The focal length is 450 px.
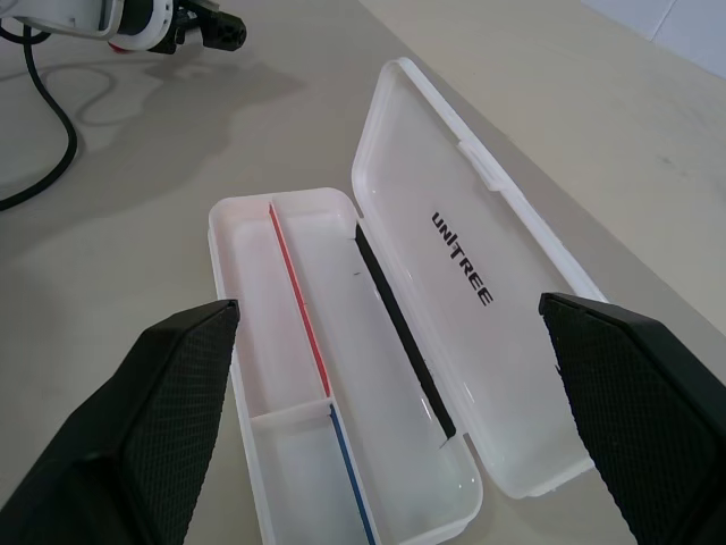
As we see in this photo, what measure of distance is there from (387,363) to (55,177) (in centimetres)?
23.3

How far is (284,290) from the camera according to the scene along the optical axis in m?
0.234

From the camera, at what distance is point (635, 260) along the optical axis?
289 millimetres

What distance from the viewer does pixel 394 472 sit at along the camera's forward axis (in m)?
0.180

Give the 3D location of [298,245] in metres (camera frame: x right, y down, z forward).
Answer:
(-0.033, -0.015, 0.255)

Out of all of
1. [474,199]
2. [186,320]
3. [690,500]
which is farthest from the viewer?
[474,199]

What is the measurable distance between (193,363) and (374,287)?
0.552ft

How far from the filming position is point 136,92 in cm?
35.2

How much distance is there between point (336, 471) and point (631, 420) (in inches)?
5.20

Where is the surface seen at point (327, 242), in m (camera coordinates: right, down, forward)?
(-0.017, -0.018, 0.258)

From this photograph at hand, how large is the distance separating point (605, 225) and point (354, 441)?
23.8 cm

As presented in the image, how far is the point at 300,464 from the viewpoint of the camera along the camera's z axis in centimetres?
17.9

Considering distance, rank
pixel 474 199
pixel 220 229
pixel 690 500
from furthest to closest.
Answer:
pixel 220 229 → pixel 474 199 → pixel 690 500

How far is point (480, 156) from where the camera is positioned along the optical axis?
166 mm

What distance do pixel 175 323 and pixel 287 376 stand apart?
0.421 ft

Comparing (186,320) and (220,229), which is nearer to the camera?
(186,320)

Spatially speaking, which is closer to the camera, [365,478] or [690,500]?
[690,500]

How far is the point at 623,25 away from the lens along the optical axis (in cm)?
61.2

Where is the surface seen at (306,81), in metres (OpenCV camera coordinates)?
(-0.045, -0.170, 0.395)

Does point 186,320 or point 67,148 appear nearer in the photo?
point 186,320

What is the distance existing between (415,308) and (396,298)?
0.012 meters

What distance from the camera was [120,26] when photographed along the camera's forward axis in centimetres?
29.4

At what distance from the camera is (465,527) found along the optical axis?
0.556 feet
